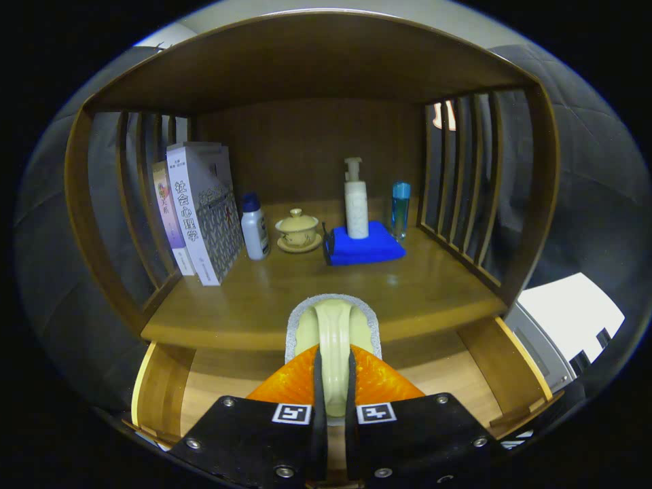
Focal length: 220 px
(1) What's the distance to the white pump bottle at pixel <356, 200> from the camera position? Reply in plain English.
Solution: The distance from the camera to the white pump bottle at pixel <356, 200> is 0.415 m.
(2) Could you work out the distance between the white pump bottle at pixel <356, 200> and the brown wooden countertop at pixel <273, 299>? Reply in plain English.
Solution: The 3D distance between the white pump bottle at pixel <356, 200> and the brown wooden countertop at pixel <273, 299> comes to 0.255 m.
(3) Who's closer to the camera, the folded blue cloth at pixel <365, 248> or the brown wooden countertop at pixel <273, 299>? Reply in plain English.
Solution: Between the folded blue cloth at pixel <365, 248> and the brown wooden countertop at pixel <273, 299>, the lens is nearest to the brown wooden countertop.
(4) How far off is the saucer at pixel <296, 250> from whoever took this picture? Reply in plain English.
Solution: The depth at the saucer at pixel <296, 250> is 0.413 m.
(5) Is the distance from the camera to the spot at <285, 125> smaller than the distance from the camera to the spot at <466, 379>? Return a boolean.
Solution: false
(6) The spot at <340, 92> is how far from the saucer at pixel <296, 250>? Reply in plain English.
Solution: The actual distance between the saucer at pixel <296, 250> and the spot at <340, 92> is close to 0.381 m.
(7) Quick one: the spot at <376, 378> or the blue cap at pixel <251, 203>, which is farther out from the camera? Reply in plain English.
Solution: Between the spot at <376, 378> and the blue cap at pixel <251, 203>, the one that lies farther from the camera is the blue cap at pixel <251, 203>.
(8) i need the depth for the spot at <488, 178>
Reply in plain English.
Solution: The spot at <488, 178> appears at a camera distance of 0.263 m.
